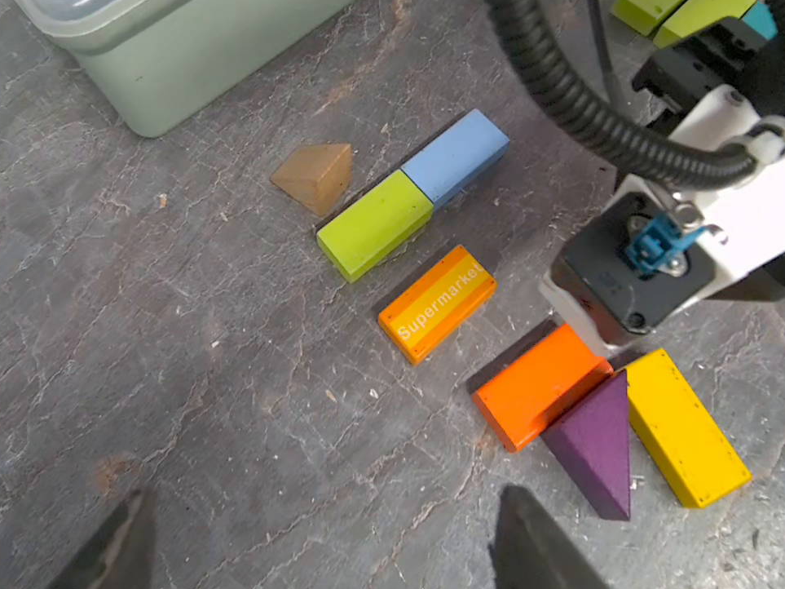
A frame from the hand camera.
(1) Estimate the true distance between the purple triangular prism located at (588, 438) and the orange block located at (555, 373). Measure in centimetres. Just the number.
Solution: 3.2
(2) the yellow block located at (681, 434), width
Measure in centimetres. Just the number.
Solution: 3.2
(3) Where along the depth axis is the purple triangular prism located at (588, 438), counting from the camera? Measure in centimetres. Just the number.
Solution: 23.5
